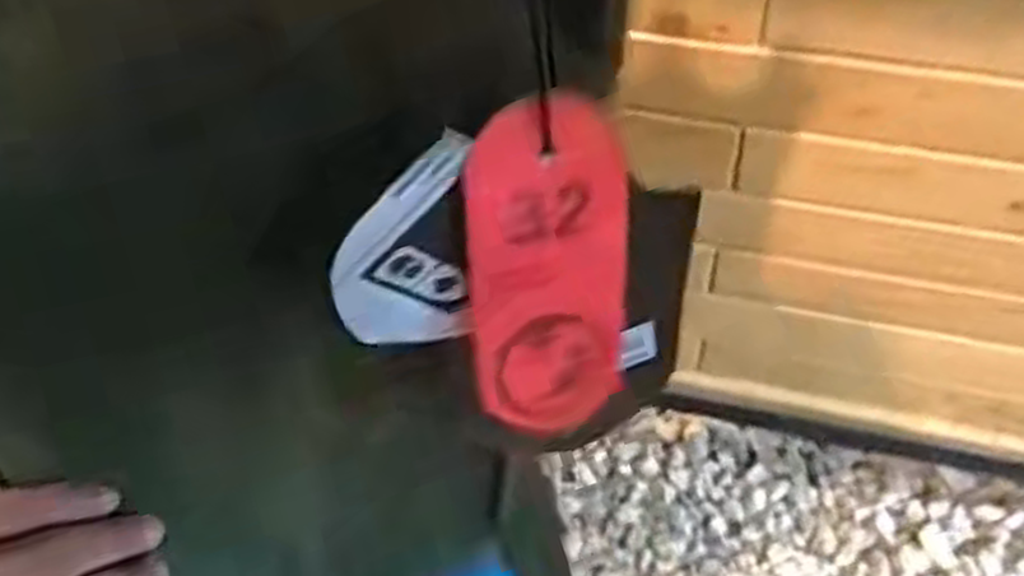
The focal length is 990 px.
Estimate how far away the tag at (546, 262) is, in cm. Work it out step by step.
Opposite edges: (530, 97), (550, 436)
True span ≈ 6.7 cm
Apparent span = √((550 − 530)² + (436 − 97)²) = 340 px
Depth = focal length × true span / apparent span = 990 × 6.7 / 340 = 19.5 cm
